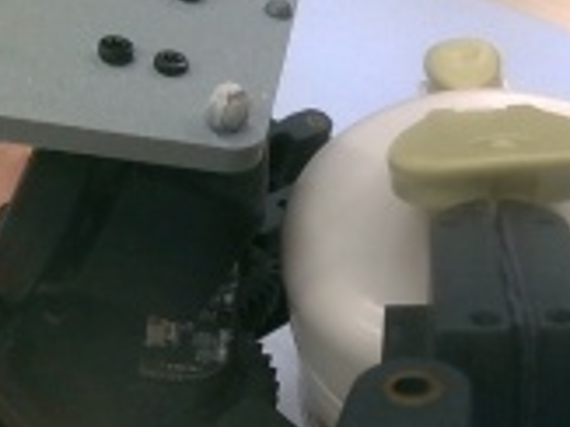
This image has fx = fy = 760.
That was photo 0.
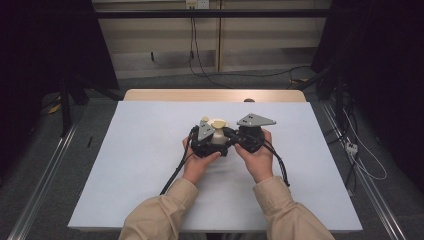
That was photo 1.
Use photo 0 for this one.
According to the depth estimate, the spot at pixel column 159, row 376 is 13.0 centimetres from the camera.
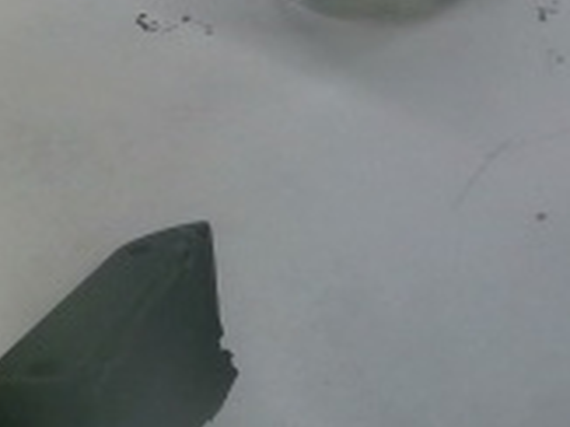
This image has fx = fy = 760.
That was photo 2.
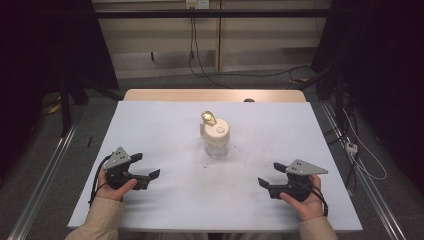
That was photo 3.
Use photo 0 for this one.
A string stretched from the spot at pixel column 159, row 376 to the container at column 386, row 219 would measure 4.6 centimetres.
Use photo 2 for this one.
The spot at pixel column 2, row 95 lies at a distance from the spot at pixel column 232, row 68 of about 7.1 centimetres.
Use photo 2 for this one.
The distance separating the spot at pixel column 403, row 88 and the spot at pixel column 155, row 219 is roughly 7.6 centimetres.
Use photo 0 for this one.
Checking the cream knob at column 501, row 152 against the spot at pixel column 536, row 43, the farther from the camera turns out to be the spot at pixel column 536, row 43.
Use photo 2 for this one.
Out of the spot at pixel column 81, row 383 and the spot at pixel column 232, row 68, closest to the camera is the spot at pixel column 81, row 383.
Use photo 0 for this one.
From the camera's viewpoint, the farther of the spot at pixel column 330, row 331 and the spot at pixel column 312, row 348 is the spot at pixel column 312, row 348.
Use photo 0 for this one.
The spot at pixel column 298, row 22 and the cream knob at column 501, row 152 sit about 33.8 centimetres from each other.
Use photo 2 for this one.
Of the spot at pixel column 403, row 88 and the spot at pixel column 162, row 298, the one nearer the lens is the spot at pixel column 162, row 298.
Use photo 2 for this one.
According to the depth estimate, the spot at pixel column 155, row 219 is 19.6 centimetres from the camera.
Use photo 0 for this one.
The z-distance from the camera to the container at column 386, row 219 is 11.7 centimetres.
